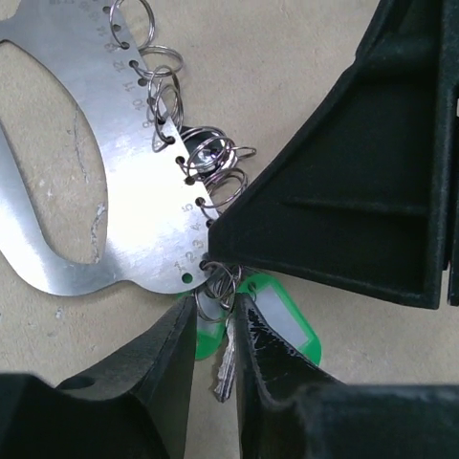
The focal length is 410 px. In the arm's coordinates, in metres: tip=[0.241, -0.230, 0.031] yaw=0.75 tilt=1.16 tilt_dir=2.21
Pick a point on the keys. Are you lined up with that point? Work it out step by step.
Keys: pixel (285, 320)
Going straight down, the gripper lands at: (207, 308)
Error right in the picture ~ 0.033 m
Error up in the picture ~ -0.003 m
Picture right, in the arm's axes = (cos(yaw), sin(yaw)) = (cos(0.75), sin(0.75)) = (0.732, 0.682)
Picture up, in the arm's axes = (-sin(yaw), cos(yaw)) = (-0.682, 0.732)
Move = error right * picture right + error up * picture up = 0.033 * (0.732, 0.682) + (-0.003) * (-0.682, 0.732) = (0.026, 0.020) m
Goal = tip + move = (0.241, -0.230) + (0.026, 0.020) = (0.267, -0.210) m
Distance to move = sqrt(0.026**2 + 0.020**2) = 0.033 m
Lined up (within 0.02 m)? 0.033 >= 0.02, so no
